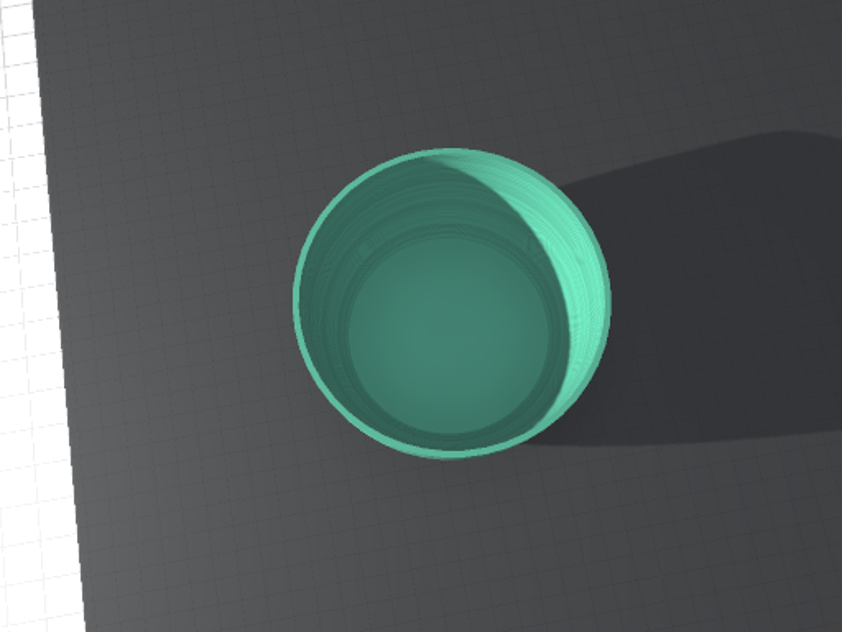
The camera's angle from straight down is 13°.
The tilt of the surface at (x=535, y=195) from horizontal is 88°.
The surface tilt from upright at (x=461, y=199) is 12°.
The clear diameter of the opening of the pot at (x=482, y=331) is 6 inches.
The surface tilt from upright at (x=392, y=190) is 5°.
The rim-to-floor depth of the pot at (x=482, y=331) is 3 inches.
